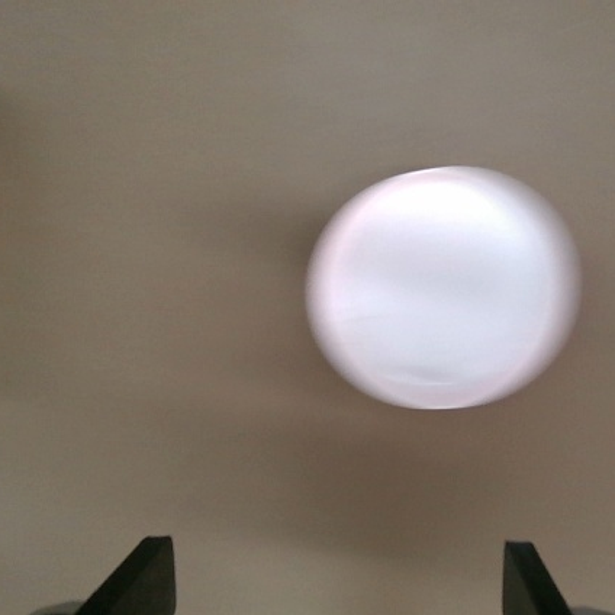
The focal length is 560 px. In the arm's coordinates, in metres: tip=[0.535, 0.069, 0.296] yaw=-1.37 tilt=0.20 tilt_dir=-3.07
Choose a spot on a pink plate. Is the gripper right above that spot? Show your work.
Pink plate: at (443, 286)
Where the gripper would land: (372, 312)
Error right in the image ≈ 0.054 m
Error up in the image ≈ 0.021 m
Image right, in the arm's axes = (cos(yaw), sin(yaw)) = (cos(-1.37), sin(-1.37)) = (0.199, -0.980)
Image up, in the arm's axes = (-sin(yaw), cos(yaw)) = (0.980, 0.199)
Move = error right × image right + error up × image up = 0.054 × (0.199, -0.980) + 0.021 × (0.980, 0.199) = (0.031, -0.049) m
Target = tip + move = (0.535, 0.069) + (0.031, -0.049) = (0.566, 0.020) m
Distance to move = √(0.031² + (-0.049)²) = 0.058 m
Lined up (within 0.02 m)? 0.058 ≥ 0.02, so no
